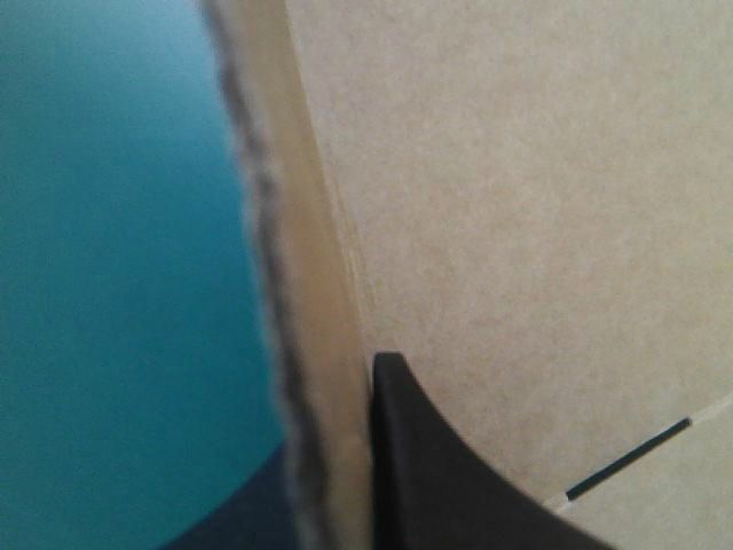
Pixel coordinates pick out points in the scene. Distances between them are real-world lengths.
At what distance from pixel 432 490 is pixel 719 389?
212mm

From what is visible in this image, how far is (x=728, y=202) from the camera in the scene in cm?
22.2

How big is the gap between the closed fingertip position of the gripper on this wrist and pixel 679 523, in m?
0.197

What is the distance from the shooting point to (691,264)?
0.226 metres

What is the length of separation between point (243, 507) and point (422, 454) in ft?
0.082

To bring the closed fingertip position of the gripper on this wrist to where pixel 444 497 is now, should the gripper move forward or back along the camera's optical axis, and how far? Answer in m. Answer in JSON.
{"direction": "back", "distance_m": 0.052}

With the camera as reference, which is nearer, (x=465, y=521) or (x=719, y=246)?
(x=465, y=521)

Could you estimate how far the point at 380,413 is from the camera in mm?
95

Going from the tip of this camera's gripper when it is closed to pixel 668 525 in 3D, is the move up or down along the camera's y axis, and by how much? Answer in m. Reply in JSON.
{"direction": "down", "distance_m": 0.086}

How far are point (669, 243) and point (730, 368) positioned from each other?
5.6cm

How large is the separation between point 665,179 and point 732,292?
0.052 meters

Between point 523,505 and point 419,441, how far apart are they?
19 mm

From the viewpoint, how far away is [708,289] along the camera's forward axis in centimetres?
22.6

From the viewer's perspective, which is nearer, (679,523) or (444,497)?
(444,497)

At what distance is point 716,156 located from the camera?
0.220 meters

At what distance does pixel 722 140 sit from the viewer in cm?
21.9

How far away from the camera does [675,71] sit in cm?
21.9

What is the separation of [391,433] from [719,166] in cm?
19.9

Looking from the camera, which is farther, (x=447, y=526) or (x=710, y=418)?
(x=710, y=418)

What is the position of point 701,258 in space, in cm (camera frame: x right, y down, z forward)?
(13.4, 0.5, 22.5)

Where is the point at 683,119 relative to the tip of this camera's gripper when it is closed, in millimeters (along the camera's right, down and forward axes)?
(122, -81, 101)

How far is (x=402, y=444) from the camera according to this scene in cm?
8.2

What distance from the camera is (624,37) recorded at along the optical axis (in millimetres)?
221

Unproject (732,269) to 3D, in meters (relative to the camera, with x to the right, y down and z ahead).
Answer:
(0.145, 0.009, 0.224)

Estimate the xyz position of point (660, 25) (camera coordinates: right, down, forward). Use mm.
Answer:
(114, -84, 218)
